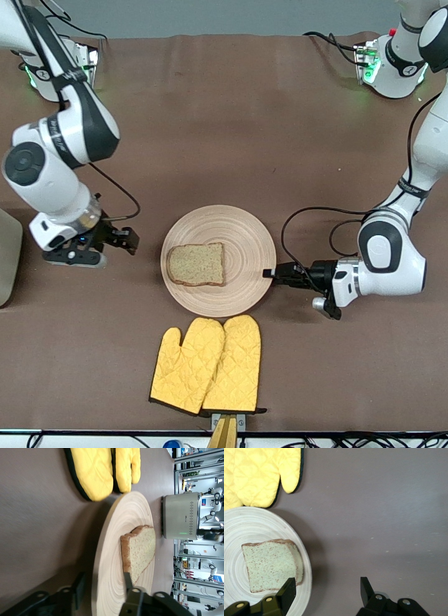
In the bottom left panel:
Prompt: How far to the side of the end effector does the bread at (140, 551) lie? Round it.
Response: Right 7 cm

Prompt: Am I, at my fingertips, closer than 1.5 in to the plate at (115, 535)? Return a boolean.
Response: False

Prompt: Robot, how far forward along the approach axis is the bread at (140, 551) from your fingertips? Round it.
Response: 14 cm

